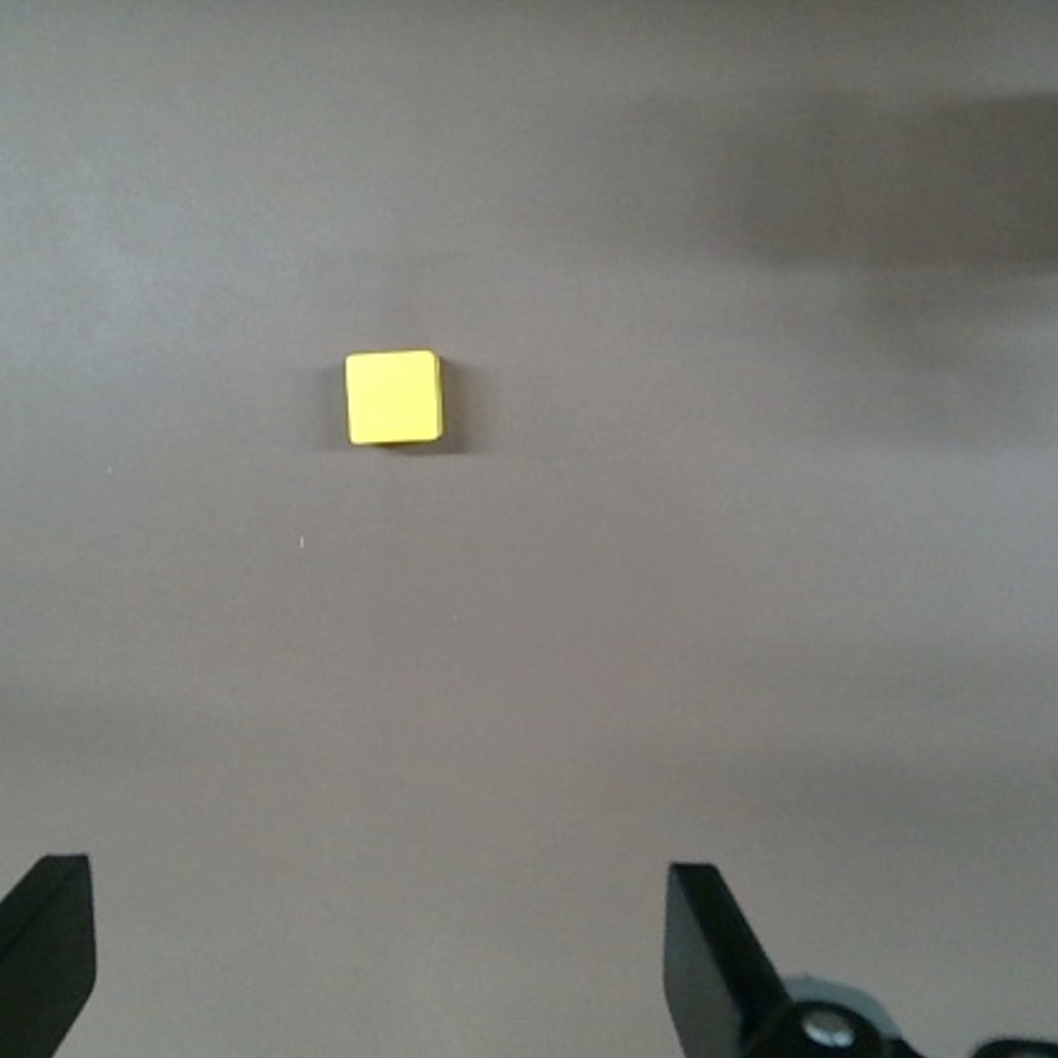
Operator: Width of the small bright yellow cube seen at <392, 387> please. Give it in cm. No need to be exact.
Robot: about 5 centimeters
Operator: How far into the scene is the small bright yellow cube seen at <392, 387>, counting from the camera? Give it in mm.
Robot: about 545 millimeters
